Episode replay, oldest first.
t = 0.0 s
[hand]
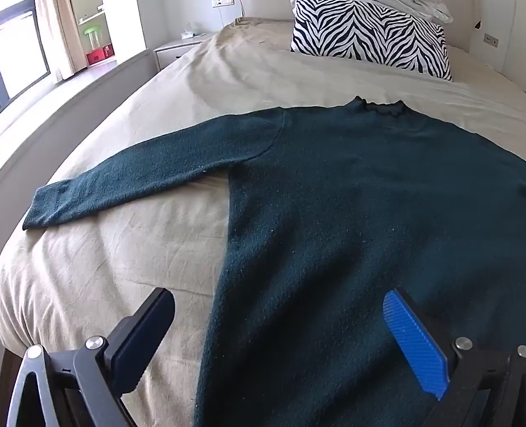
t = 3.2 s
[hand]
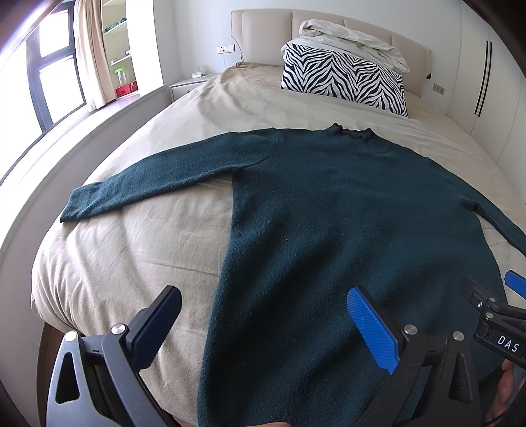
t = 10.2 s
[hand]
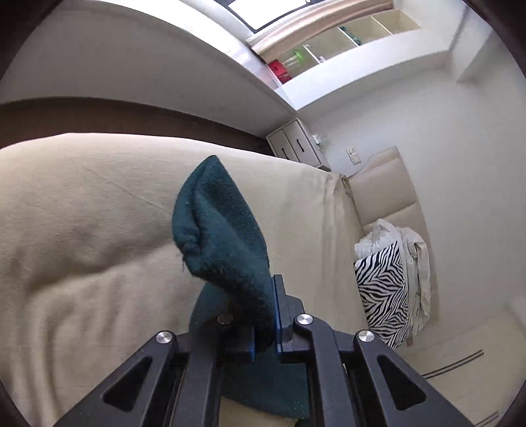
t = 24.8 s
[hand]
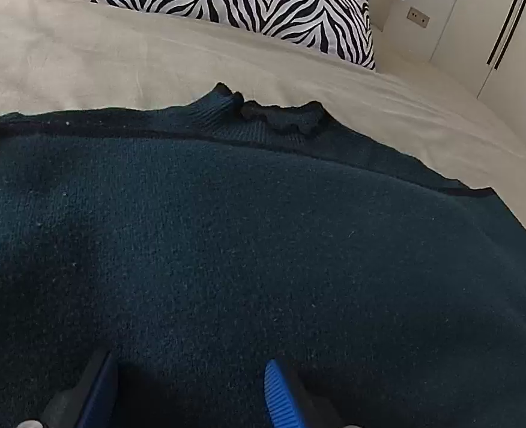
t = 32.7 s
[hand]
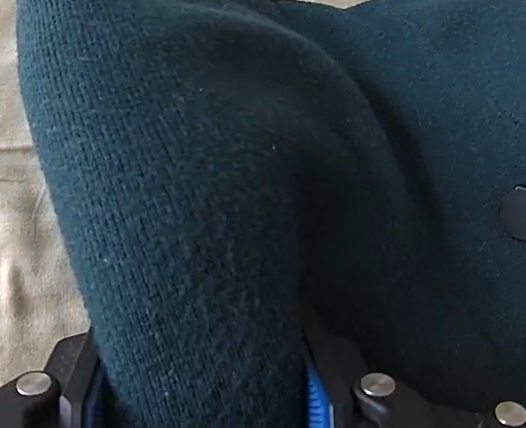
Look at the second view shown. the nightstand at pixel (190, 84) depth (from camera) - 1386 millimeters.
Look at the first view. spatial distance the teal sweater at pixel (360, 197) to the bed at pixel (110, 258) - 282 millimeters.
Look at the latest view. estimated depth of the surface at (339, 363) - 87 millimeters.
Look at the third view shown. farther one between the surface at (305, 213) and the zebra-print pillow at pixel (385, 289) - The zebra-print pillow at pixel (385, 289).
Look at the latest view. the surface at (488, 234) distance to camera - 149 millimeters.
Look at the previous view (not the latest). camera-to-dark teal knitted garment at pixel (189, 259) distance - 141 millimeters.
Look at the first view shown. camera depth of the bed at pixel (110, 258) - 234 millimeters.
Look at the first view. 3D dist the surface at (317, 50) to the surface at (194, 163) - 700 millimeters.
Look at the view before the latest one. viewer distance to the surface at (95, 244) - 132 millimeters.
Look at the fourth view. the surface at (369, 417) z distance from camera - 124 millimeters.
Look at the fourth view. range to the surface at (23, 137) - 167 millimeters.
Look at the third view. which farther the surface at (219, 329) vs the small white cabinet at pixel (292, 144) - The small white cabinet at pixel (292, 144).
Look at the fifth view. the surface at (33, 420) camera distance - 66 millimeters.
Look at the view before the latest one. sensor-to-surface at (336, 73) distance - 553 millimeters.
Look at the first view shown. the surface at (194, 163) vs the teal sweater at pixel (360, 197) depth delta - 43 millimeters.
